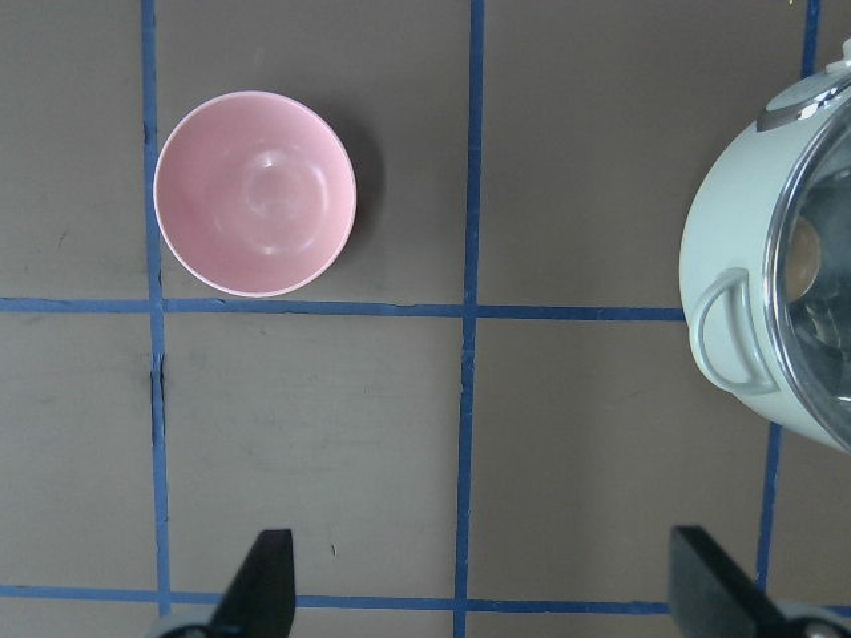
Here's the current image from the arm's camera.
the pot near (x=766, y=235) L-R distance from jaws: right 7 inches
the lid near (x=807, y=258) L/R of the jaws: right
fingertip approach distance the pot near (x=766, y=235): 8 inches
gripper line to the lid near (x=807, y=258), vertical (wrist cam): up 3 inches
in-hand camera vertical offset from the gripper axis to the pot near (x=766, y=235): up 3 inches
